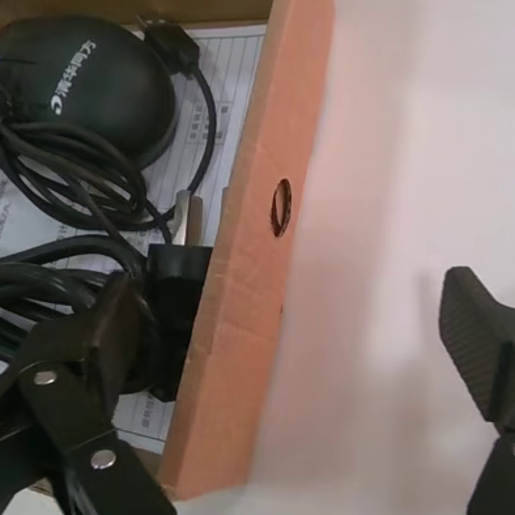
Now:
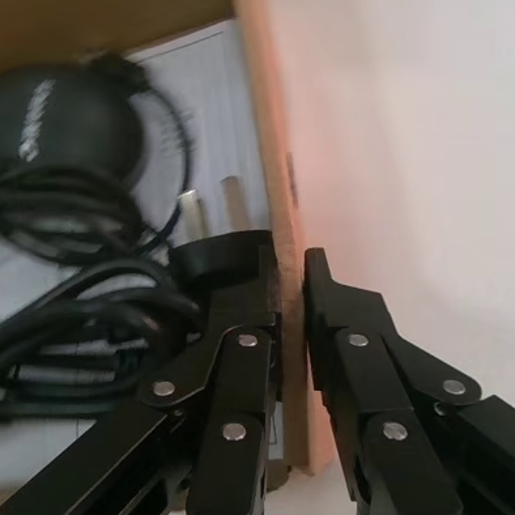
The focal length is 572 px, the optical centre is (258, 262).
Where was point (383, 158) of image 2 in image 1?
[374, 201]
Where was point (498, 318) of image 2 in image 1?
hidden
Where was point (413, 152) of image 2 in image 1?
[403, 195]
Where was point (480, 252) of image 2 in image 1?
hidden
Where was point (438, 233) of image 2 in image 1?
[428, 274]
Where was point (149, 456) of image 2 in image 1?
on the gripper
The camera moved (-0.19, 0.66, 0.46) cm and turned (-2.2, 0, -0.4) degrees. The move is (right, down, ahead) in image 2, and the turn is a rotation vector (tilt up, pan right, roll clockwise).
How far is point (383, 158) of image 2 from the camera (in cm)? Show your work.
Match in image 1: (374, 201)
Lens distortion: small
Corrected for the turn = (374, 201) rotated by (2.2, 0, 0.4) degrees = (375, 180)
Disparity in y = 180 − 158 = 22 px
Pixels from centre = 180 − 262 = -82 px
Depth = (focal length × move down − pixels from centre × move ahead) / disparity = (572 × 0.66 − (-82) × 0.46) / 22 = (377.52 − (-37.72)) / 22 = 415.24 / 22 = 18.9 cm
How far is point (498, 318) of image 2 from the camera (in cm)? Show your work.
Match in image 1: hidden, so can't triangulate
Depth by eye ≈ 17.4 cm
